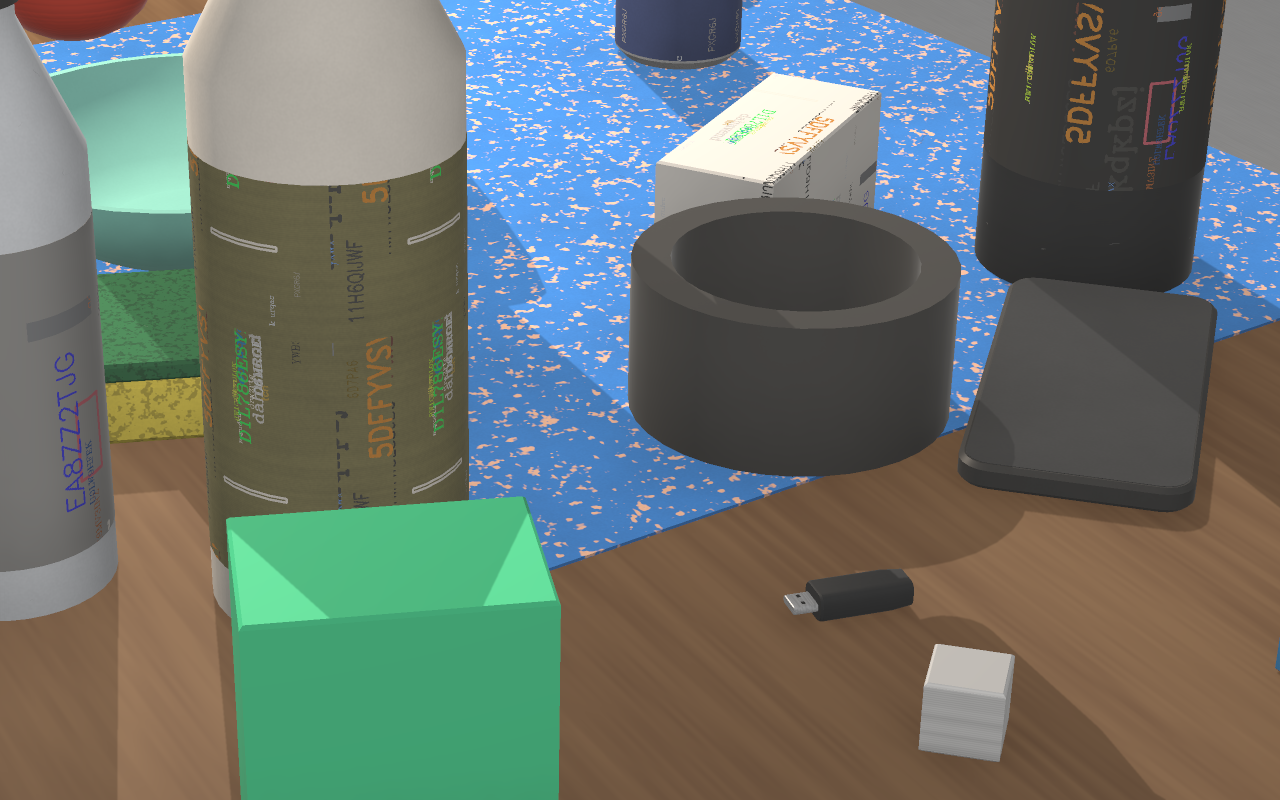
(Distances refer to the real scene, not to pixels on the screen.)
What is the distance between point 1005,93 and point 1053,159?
0.093 ft

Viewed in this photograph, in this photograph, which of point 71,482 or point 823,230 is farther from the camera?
point 823,230

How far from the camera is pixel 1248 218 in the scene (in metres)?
0.963

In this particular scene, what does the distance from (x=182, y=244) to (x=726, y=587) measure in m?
0.241

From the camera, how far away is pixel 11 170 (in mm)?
644

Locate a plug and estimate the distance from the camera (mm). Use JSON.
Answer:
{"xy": [853, 595], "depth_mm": 702}

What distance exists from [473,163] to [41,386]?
34.7cm

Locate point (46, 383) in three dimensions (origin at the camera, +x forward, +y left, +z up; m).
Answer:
(0.671, 0.151, 0.004)

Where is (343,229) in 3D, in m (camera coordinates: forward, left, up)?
(0.634, 0.071, 0.041)

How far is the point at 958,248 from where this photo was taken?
0.932 m

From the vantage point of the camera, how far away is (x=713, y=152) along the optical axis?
87.3cm

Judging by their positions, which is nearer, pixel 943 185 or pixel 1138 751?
pixel 1138 751

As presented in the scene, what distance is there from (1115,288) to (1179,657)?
0.219m

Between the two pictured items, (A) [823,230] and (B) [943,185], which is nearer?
(A) [823,230]

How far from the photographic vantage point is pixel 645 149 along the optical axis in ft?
3.319

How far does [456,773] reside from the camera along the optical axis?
22.60 inches

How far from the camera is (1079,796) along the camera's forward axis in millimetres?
634

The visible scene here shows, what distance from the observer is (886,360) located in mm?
766
